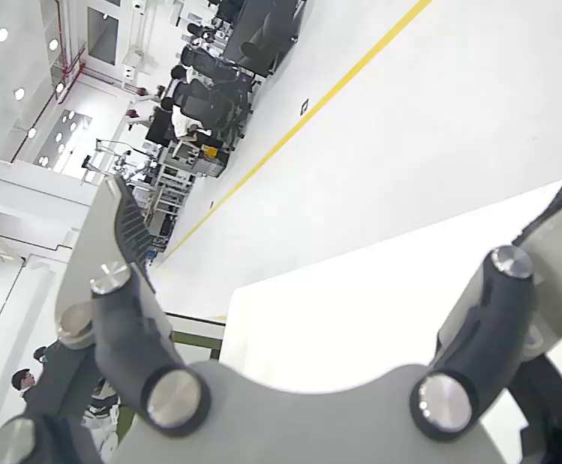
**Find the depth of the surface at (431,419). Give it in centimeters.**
around 5.6 cm

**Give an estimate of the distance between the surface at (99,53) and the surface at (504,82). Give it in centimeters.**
around 652.0 cm

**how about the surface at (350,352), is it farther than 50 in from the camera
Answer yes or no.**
no

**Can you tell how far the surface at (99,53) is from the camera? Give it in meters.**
around 5.715 m

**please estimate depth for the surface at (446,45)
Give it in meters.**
around 1.295 m

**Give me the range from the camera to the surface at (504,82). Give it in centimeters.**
around 100.5 cm

